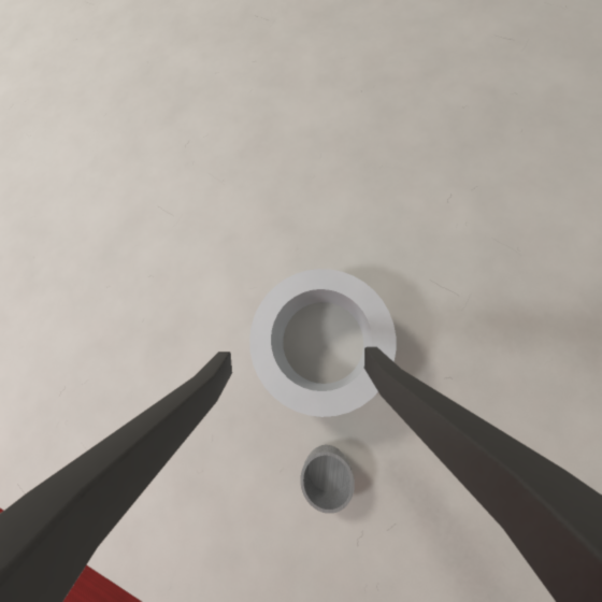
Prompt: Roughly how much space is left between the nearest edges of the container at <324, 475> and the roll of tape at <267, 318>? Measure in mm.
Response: 31

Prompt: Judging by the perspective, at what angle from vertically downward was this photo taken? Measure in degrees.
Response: 15

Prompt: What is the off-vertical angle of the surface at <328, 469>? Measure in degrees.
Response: 90

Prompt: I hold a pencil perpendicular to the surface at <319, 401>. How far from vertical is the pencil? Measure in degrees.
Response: 0

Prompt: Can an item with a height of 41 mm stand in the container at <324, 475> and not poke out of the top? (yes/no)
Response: no

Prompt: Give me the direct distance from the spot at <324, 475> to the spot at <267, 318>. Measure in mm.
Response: 140

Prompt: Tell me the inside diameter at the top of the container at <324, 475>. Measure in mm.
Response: 36

